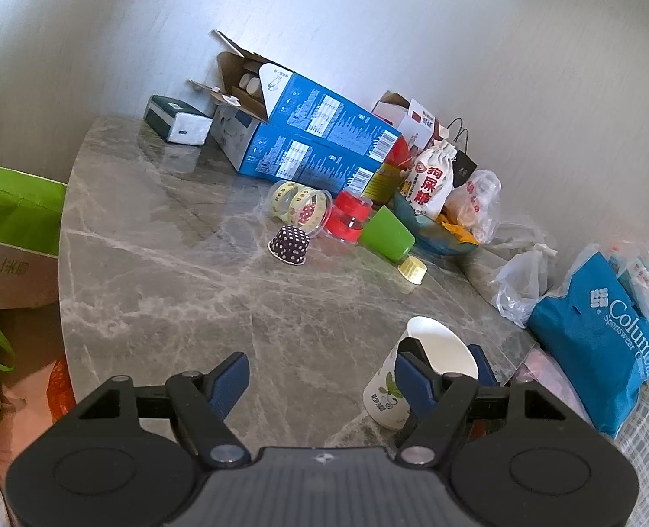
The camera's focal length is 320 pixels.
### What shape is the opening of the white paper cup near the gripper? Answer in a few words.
Round

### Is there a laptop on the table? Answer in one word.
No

### Give the depth of the blue Columbia bag at [595, 345] relative to the camera. Answer in cm. Digits only.
49.2

### Distance from the green plastic cup at [387, 233] to the blue Columbia bag at [595, 345] in cm? Digits only.
52.4

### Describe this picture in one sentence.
A black gripper reaches over a grey marbled table holding cups, boxes and a bowl of packages, with bags around its sides.

### closest to cam between the red plastic cup at [348, 216] and the dark polka-dot paper liner at [289, 246]?
dark polka-dot paper liner

